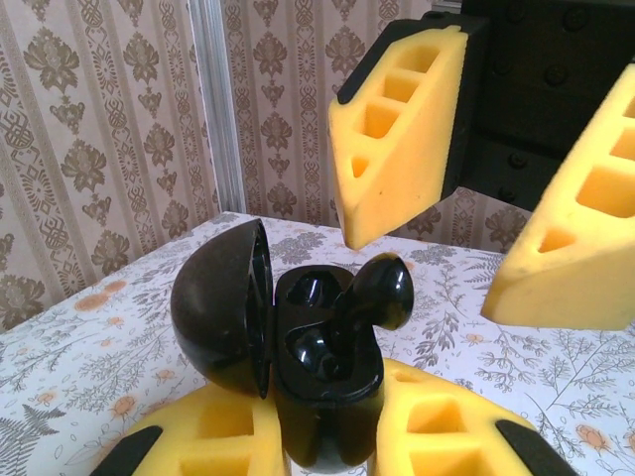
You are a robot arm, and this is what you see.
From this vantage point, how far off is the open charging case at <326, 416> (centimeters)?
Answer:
6.3 centimeters
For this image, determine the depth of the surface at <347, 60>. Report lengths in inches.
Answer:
24.7 inches
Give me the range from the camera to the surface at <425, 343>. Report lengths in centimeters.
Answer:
41.6 centimeters
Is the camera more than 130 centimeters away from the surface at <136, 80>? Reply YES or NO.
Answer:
NO
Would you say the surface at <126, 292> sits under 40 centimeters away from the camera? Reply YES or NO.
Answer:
NO
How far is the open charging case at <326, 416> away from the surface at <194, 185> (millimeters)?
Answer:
739 millimeters
